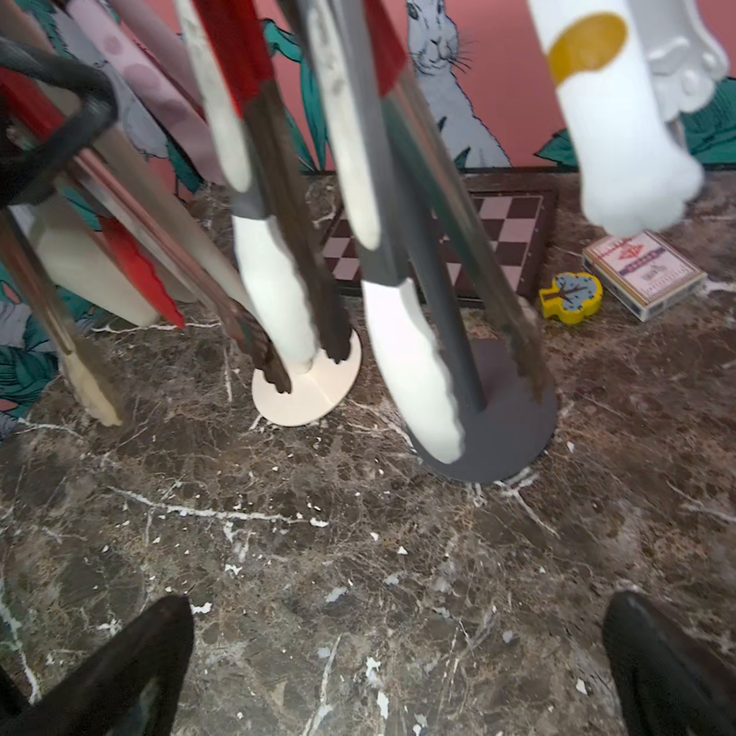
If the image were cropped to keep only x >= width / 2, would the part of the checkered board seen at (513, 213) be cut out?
No.
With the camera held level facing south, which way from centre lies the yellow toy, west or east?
West.
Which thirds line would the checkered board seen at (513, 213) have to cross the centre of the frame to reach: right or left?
Left.
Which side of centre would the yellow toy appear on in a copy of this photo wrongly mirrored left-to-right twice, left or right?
Right.
